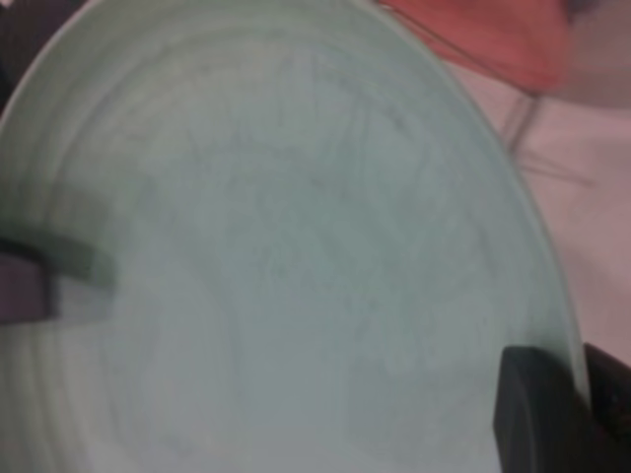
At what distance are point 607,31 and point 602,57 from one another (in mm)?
13

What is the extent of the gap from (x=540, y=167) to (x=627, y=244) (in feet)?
0.189

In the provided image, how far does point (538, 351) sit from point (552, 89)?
217 millimetres

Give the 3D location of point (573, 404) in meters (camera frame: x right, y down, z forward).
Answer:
(0.044, 0.027, 0.101)

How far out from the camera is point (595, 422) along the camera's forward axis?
96mm

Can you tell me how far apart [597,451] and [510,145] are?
0.249 m

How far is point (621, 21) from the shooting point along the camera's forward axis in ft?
0.918

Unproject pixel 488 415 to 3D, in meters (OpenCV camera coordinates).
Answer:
(0.042, 0.041, 0.142)

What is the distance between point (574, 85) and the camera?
29.3 cm

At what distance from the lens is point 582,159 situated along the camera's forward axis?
11.21 inches

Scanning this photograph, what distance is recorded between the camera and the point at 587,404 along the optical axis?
0.105 metres

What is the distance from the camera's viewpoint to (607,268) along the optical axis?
0.269 meters

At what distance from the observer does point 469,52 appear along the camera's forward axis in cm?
32.2

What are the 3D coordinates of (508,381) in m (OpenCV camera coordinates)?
(0.039, 0.028, 0.120)

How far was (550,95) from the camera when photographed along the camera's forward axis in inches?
11.85

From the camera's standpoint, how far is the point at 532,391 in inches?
4.15

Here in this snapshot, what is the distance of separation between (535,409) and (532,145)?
0.757 ft

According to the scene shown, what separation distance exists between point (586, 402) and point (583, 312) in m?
0.186
